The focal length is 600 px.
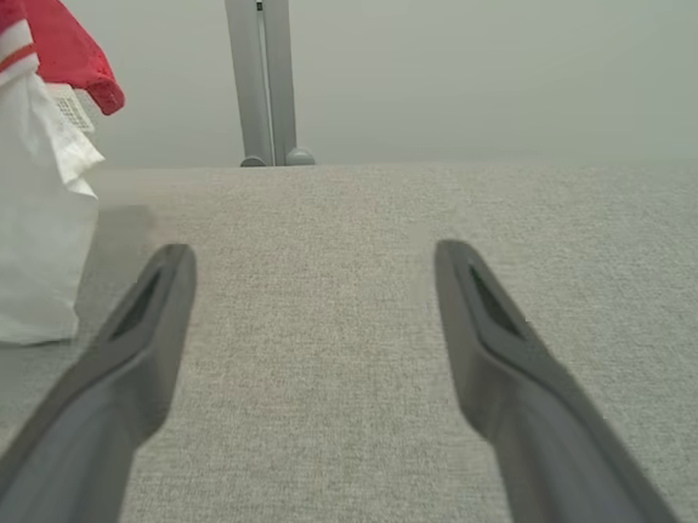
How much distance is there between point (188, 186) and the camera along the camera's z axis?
1.406ft

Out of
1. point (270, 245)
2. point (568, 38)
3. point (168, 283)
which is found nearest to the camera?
point (168, 283)

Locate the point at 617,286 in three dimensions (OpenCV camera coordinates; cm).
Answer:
(13.9, 1.3, 32.7)

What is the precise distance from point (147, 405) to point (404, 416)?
0.593 feet

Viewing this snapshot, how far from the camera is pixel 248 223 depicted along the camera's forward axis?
37.6 cm

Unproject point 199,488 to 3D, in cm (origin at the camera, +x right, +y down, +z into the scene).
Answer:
(-5.6, 8.4, 22.5)

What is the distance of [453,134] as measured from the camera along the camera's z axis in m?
0.656

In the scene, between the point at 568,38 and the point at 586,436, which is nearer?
the point at 586,436

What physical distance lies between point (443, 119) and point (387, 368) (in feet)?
1.419

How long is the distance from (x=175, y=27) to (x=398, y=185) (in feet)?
1.094

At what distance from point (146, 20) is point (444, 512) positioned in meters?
0.556

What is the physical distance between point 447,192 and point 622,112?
0.336 m

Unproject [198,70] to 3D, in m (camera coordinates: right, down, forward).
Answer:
(-0.161, -0.205, 0.617)

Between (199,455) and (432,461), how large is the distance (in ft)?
0.294

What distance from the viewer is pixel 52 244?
0.828 ft

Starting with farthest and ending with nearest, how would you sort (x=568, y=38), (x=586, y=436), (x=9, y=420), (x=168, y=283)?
1. (x=568, y=38)
2. (x=9, y=420)
3. (x=168, y=283)
4. (x=586, y=436)

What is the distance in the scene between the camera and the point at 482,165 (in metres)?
0.451

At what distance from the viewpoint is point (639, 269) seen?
34.1 cm

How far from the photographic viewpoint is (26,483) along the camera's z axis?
6.4cm

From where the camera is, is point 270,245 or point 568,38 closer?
point 270,245

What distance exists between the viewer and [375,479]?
0.757 feet

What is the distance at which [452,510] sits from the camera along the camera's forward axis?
0.733ft

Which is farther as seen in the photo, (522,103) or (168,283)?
(522,103)
